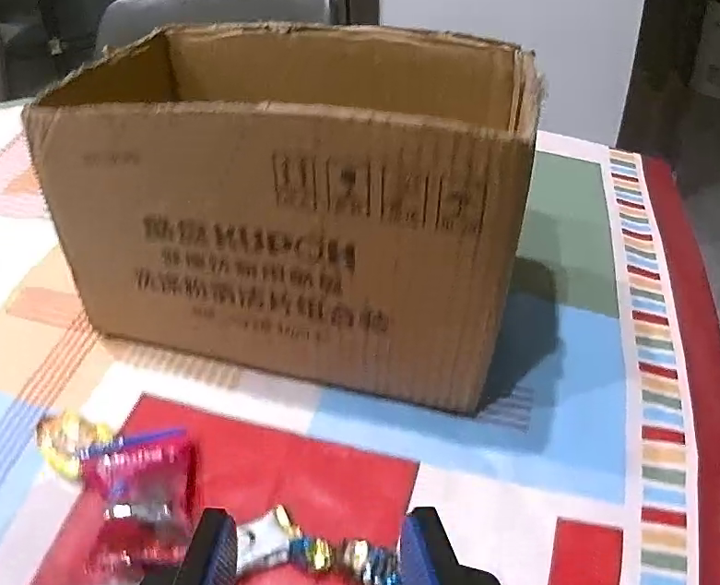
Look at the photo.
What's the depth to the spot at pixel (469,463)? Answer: 26.7 centimetres.
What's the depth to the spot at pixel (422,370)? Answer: 26.9 centimetres.
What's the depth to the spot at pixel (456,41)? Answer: 30.2 centimetres.
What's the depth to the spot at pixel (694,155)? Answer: 218.9 centimetres.
